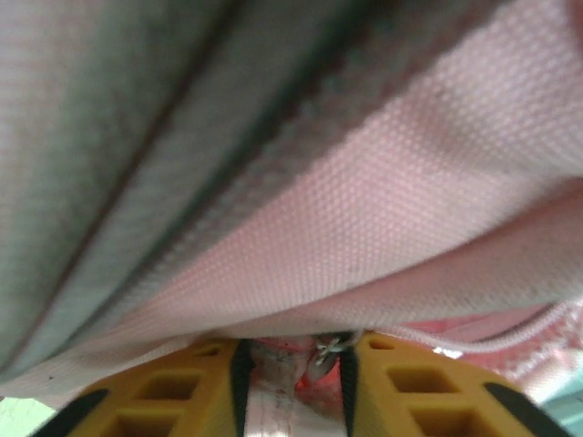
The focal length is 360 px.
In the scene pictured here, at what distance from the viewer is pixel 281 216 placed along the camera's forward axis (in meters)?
0.059

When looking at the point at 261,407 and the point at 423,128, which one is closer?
the point at 423,128

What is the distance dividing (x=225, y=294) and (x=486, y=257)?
54 millimetres

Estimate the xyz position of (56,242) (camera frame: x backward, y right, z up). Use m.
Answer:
(-0.062, -0.041, -0.005)

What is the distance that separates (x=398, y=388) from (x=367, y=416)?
1.3cm

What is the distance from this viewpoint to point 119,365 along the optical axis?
0.093 metres

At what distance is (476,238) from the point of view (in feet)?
0.234

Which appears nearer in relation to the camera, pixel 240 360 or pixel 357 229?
pixel 357 229

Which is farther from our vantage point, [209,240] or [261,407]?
[261,407]

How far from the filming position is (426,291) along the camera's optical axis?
75 millimetres

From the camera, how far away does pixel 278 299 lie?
73 millimetres

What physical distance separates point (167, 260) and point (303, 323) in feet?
0.117

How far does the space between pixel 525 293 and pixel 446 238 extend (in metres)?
0.023

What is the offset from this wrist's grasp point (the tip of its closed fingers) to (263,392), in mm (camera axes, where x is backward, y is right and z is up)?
(-5, -8, -15)

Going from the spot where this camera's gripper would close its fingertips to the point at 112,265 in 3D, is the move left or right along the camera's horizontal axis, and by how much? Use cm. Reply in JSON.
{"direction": "left", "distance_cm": 3.2}

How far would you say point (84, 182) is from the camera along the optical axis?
56 mm

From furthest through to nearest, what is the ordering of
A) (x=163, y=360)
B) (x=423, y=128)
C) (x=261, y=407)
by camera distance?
(x=261, y=407) → (x=163, y=360) → (x=423, y=128)

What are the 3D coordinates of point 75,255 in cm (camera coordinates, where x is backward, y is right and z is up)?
(-6.3, -3.8, -0.7)

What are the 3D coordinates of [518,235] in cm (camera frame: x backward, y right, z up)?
(-6.9, 4.5, -0.4)

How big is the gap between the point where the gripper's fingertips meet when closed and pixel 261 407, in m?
0.022

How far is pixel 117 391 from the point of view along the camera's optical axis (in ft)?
0.211

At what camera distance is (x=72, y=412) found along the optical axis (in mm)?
58

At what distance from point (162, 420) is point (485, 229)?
0.068 meters

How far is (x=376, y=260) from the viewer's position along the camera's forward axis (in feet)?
0.222

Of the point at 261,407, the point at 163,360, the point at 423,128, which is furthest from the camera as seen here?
the point at 261,407
